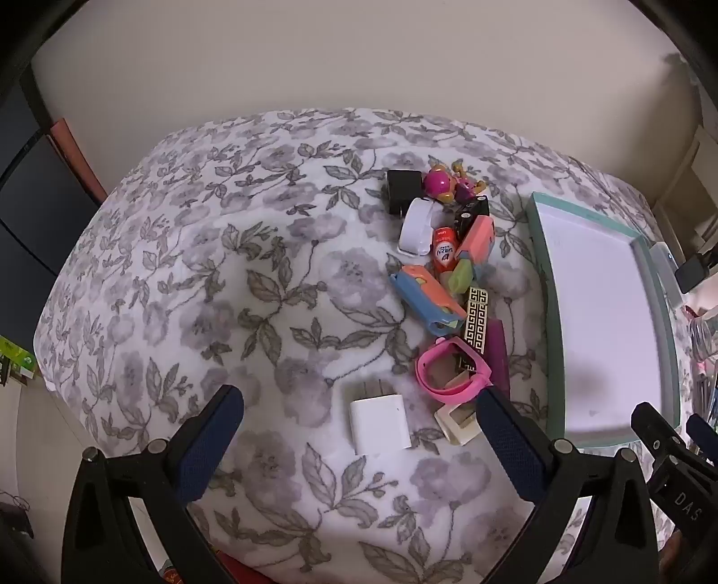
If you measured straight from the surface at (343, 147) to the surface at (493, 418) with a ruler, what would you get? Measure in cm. 42.8
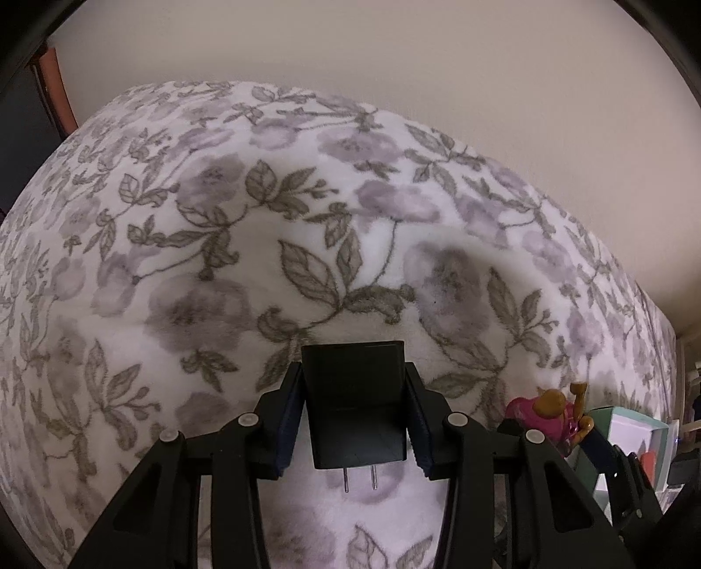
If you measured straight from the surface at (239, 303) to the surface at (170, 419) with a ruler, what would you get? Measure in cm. 8.6
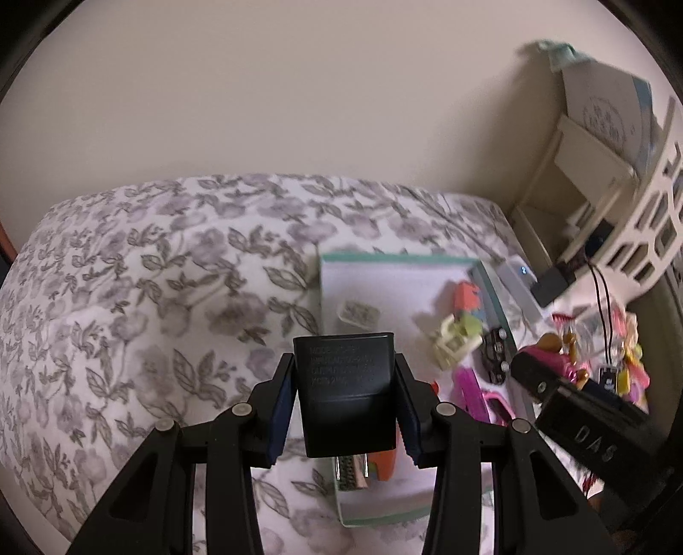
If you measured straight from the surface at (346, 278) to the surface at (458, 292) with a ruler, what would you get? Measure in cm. 14.6
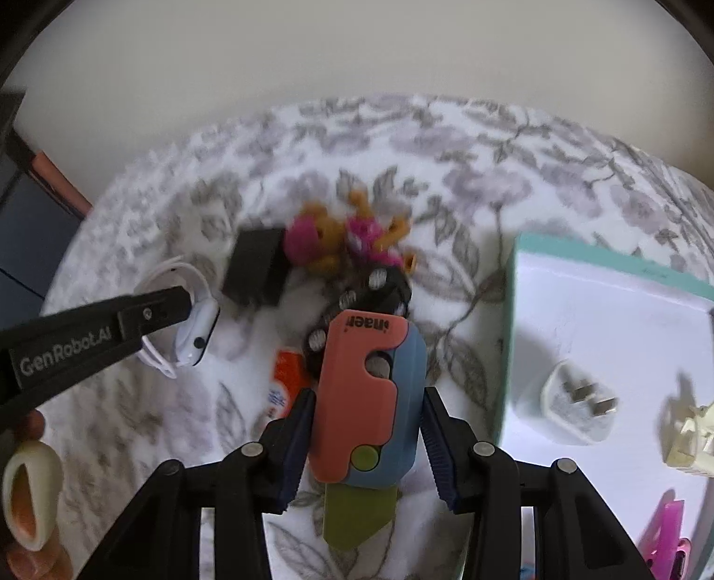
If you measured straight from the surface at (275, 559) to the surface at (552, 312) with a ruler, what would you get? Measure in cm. 23.2
